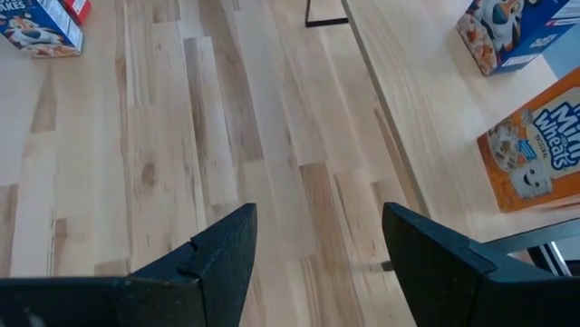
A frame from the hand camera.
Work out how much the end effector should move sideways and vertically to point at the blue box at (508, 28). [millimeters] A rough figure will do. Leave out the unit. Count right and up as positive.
(+184, +78)
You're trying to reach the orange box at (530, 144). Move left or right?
right
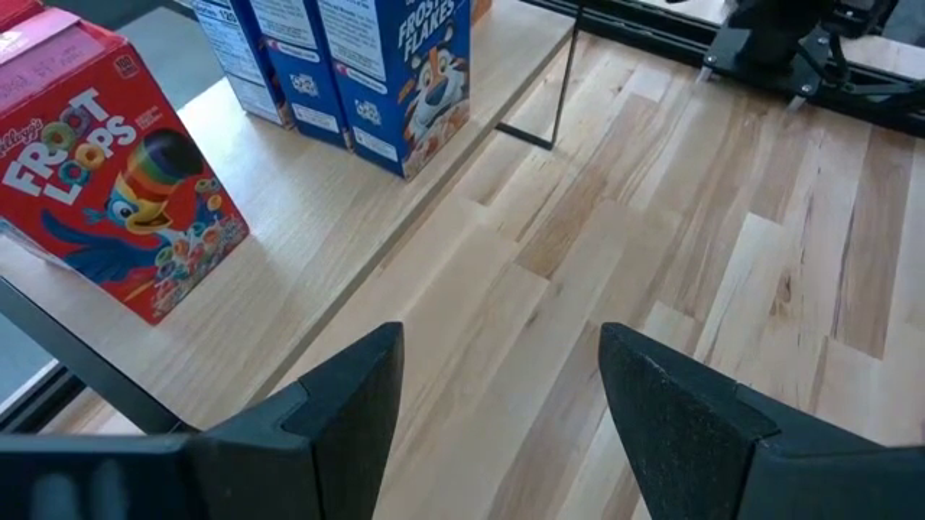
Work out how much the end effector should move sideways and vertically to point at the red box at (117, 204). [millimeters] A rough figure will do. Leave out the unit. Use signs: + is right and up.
(-158, +12)
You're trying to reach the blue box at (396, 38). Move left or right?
left
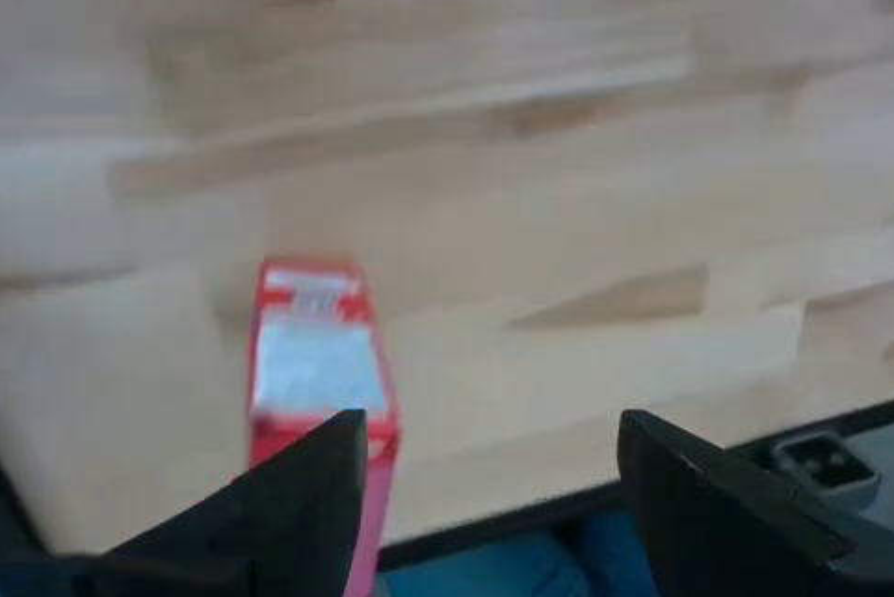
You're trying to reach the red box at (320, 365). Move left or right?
left
